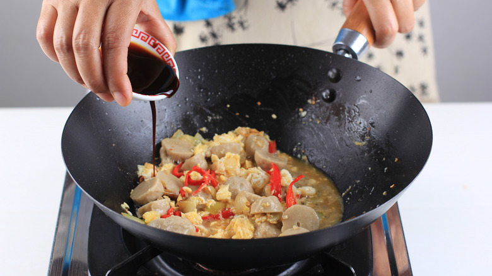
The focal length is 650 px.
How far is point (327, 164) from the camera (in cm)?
58.2
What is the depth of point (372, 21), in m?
0.542
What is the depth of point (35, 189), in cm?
55.6
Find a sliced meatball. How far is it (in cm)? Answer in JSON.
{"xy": [175, 225], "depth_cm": 46.7}
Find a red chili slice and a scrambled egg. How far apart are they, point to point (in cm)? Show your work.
Red chili slice: pixel (275, 182), depth ~ 55.0 cm
Scrambled egg: pixel (240, 228), depth ~ 49.2 cm
Offset across the image ~ 4.3 cm
Depth offset = 55.0 - 49.2 = 5.8 cm
Total distance = sqrt(offset across the image**2 + depth offset**2) = sqrt(4.3**2 + 5.8**2) = 7.2 cm
